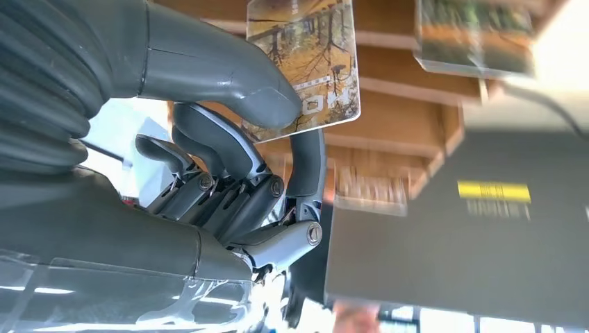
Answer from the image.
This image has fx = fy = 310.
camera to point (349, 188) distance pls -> 0.286 m, roughly.
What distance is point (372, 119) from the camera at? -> Depth: 0.282 m.
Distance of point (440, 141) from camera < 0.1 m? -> no
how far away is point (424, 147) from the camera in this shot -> 0.272 m, roughly.
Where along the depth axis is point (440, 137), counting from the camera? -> About 0.273 m from the camera.
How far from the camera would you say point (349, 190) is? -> I'd say 0.285 m.
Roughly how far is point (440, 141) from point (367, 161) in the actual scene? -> Straight line: 0.066 m.
